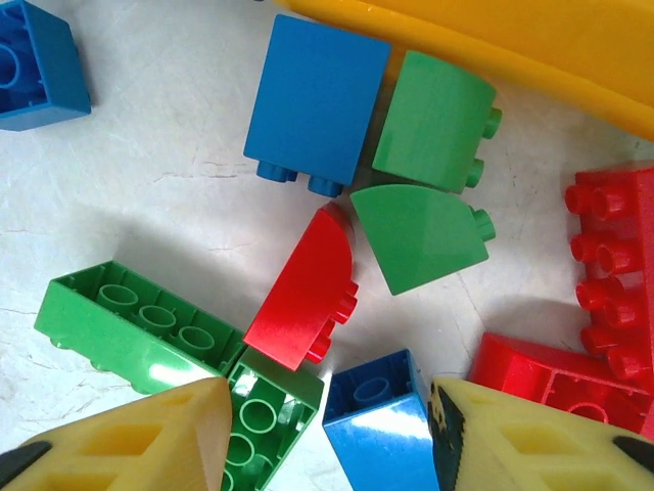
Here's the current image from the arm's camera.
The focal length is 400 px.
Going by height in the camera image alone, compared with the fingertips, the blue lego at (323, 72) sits higher.
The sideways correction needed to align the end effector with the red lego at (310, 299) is 0.2 in to the left.
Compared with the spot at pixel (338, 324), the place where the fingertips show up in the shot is lower.
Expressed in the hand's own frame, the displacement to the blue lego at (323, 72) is 0.1 in to the left, 2.6 in up and 1.9 in forward.
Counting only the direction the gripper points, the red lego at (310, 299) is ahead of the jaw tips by 1.2 in.
